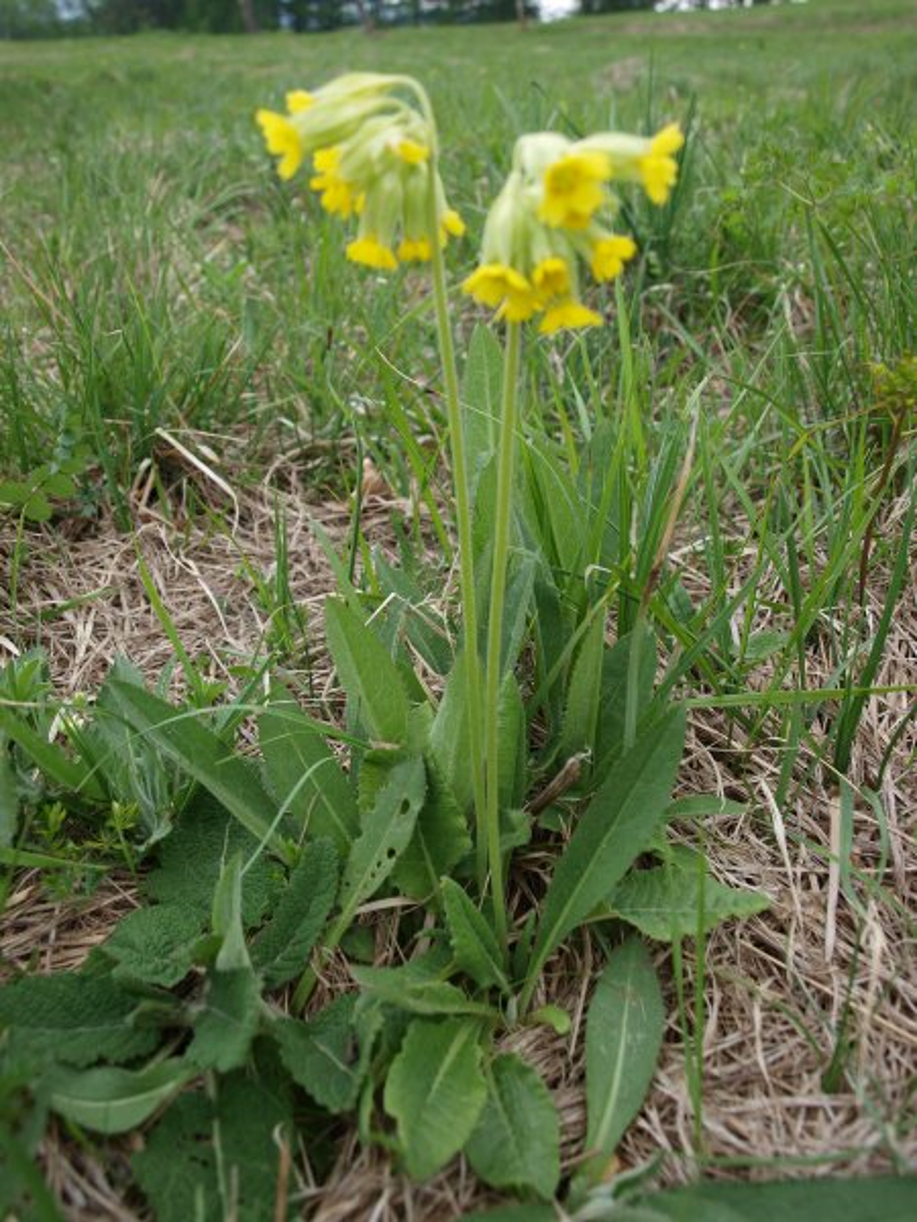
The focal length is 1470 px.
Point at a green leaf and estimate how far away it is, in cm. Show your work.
Pixel: (610, 834)
Endpoints: (524, 992), (683, 711)
Size in the image = √((683 − 524)² + (992 − 711)²) = 323 px
Actual size ≈ 7.8 cm
Depth = focal length × actual size ÷ size in the image = 1470 × 7.8 ÷ 323 = 35.5 cm
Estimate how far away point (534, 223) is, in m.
0.290
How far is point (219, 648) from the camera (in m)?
0.451
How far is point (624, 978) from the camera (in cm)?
34.9
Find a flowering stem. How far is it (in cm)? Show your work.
Pixel: (459, 504)
Endpoints: (422, 88), (483, 889)
Size in the image = √((483 − 422)² + (889 − 88)²) = 803 px
Actual size ≈ 18.2 cm
Depth = focal length × actual size ÷ size in the image = 1470 × 18.2 ÷ 803 = 33.3 cm
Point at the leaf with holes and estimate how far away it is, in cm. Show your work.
Pixel: (384, 836)
Endpoints: (339, 927), (420, 758)
Size in the image = √((420 − 339)² + (927 − 758)²) = 187 px
Actual size ≈ 4.5 cm
Depth = focal length × actual size ÷ size in the image = 1470 × 4.5 ÷ 187 = 35.4 cm
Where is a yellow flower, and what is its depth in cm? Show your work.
Pixel: (661, 163)
Endpoints: (653, 200), (671, 123)
Size in the image = √((671 − 653)² + (200 − 123)²) = 79 px
Actual size ≈ 1.6 cm
Depth = focal length × actual size ÷ size in the image = 1470 × 1.6 ÷ 79 = 29.8 cm
